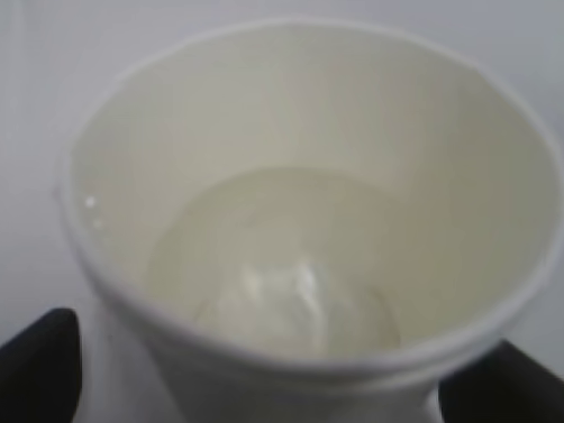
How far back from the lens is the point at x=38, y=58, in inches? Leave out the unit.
9.3
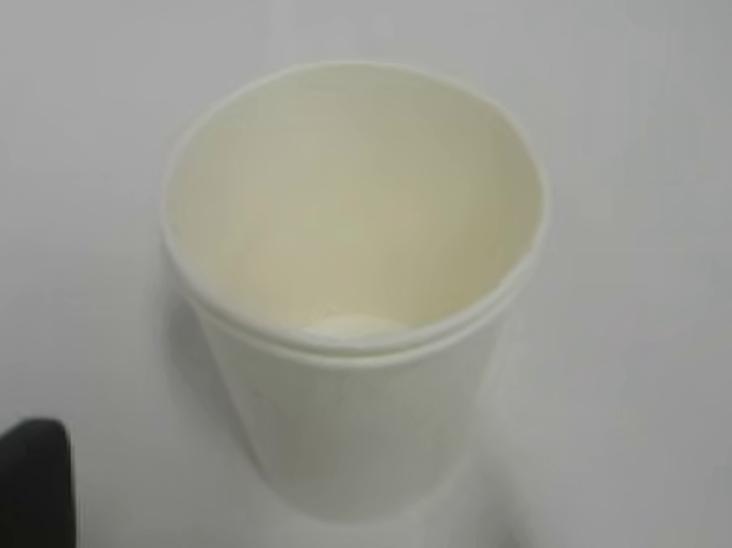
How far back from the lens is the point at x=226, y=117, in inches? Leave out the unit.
7.1
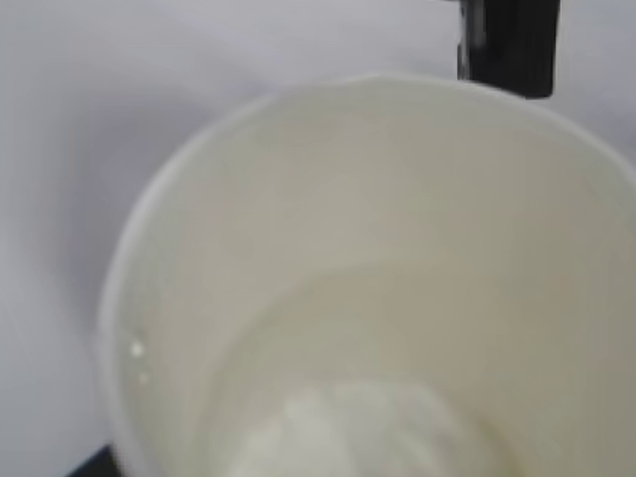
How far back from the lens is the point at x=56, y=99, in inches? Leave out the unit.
13.1
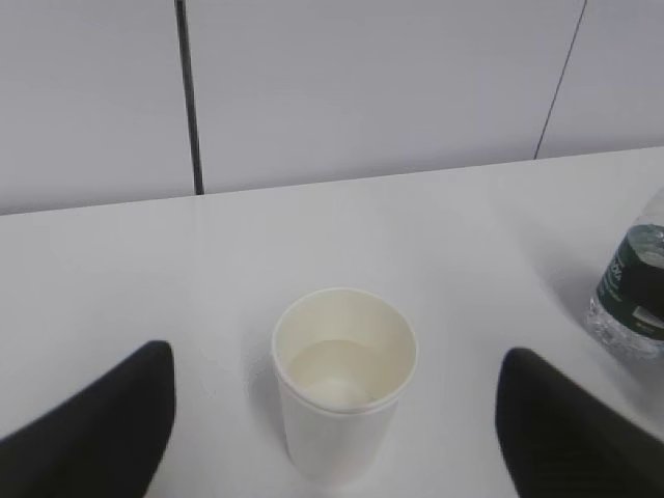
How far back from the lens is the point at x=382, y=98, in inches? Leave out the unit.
18.4
